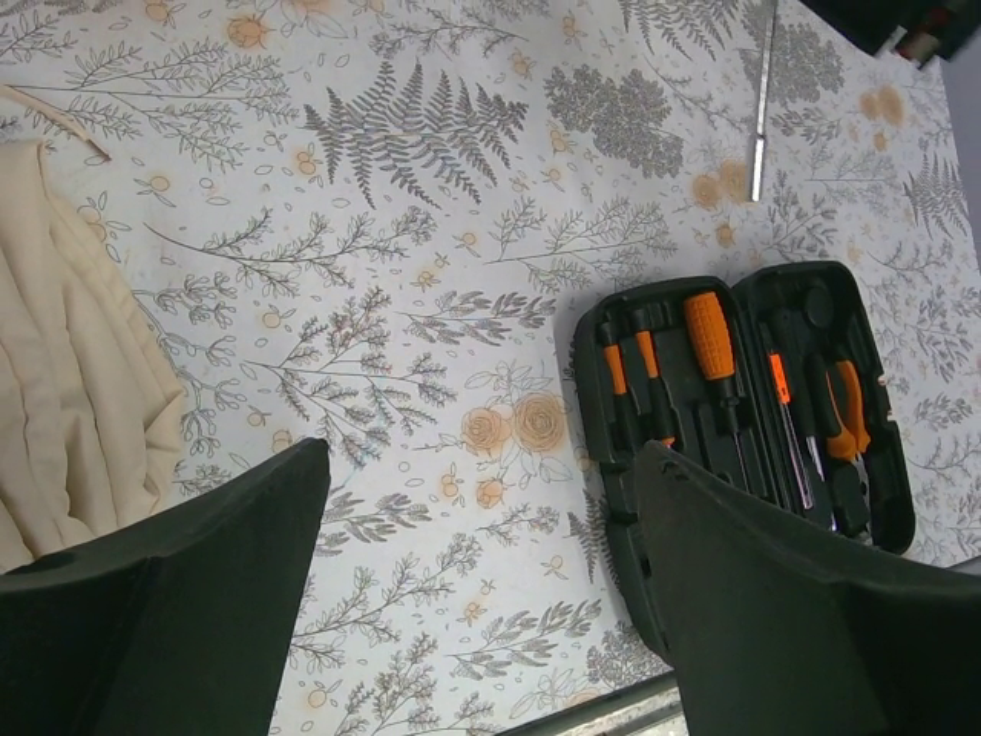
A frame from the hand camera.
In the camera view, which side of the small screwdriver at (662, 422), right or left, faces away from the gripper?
right
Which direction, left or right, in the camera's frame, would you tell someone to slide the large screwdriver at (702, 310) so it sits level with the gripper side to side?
left
